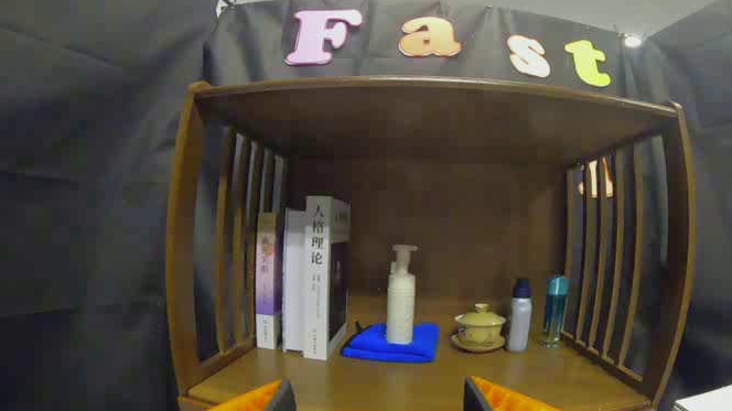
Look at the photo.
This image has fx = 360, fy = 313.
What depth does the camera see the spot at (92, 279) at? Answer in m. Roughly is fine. 0.72 meters
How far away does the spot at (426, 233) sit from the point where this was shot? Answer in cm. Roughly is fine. 65 centimeters
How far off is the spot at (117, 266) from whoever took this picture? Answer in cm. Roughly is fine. 79 centimeters
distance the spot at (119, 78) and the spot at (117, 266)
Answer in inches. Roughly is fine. 24 inches
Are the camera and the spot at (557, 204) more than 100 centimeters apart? no
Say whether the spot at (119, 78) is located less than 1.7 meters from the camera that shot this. yes
